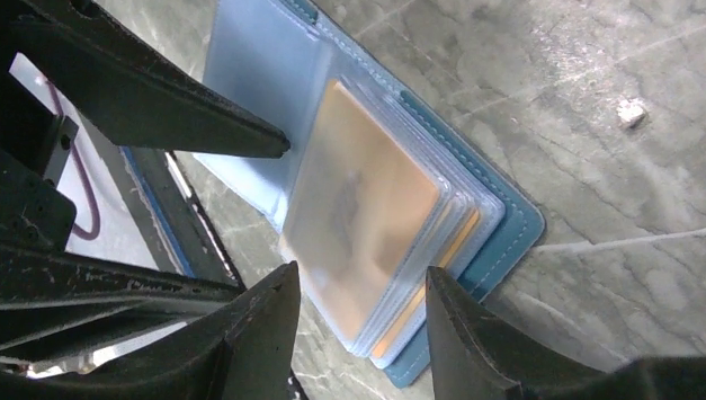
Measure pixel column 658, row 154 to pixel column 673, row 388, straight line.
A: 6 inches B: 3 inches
B
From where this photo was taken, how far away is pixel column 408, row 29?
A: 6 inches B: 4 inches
A
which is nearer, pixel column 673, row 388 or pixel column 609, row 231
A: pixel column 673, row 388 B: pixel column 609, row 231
A
